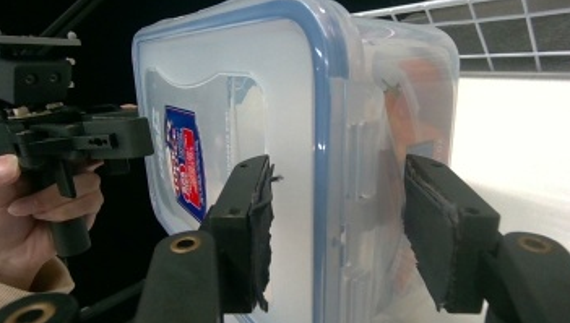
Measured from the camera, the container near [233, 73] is one hundred forty-four millimetres away.
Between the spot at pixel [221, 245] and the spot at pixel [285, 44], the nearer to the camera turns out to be the spot at pixel [221, 245].
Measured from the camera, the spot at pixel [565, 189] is two hundred ninety-five millimetres away.
